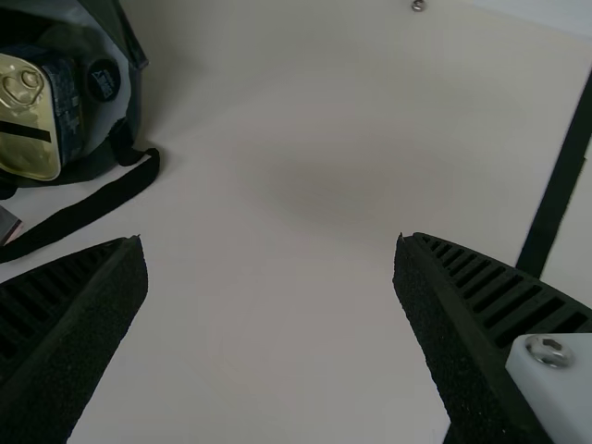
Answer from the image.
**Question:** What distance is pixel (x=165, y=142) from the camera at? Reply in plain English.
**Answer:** In this image, the depth of pixel (x=165, y=142) is roughly 33.4 cm.

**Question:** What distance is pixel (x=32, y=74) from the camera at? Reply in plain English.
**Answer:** In this image, the depth of pixel (x=32, y=74) is roughly 26.4 cm.

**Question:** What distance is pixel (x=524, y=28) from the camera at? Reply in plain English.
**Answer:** In this image, the depth of pixel (x=524, y=28) is roughly 32.6 cm.

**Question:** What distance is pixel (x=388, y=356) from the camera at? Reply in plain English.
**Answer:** In this image, the depth of pixel (x=388, y=356) is roughly 25.9 cm.

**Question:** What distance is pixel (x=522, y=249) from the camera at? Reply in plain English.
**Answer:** In this image, the depth of pixel (x=522, y=249) is roughly 27.0 cm.

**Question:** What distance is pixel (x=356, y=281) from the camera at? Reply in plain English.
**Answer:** In this image, the depth of pixel (x=356, y=281) is roughly 27.7 cm.

